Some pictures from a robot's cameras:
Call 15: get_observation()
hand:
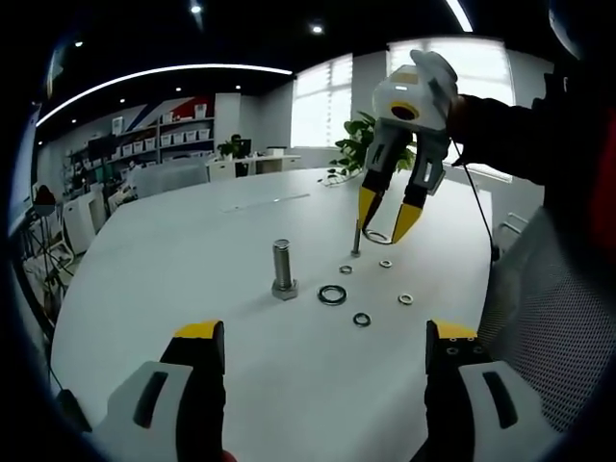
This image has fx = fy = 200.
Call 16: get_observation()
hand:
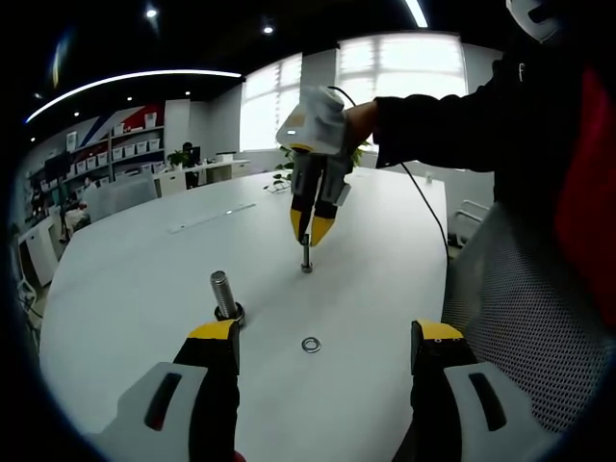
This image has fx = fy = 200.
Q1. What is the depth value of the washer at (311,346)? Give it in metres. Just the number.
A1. 0.188

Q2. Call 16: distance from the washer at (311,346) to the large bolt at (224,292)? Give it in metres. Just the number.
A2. 0.103

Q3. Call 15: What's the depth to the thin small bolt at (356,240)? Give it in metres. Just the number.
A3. 0.311

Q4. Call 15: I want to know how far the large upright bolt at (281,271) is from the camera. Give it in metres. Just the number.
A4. 0.215

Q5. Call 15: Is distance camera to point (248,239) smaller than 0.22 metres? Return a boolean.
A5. false

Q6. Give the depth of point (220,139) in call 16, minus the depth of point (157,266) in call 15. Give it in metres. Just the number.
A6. 4.174

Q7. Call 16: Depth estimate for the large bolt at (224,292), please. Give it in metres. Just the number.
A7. 0.184

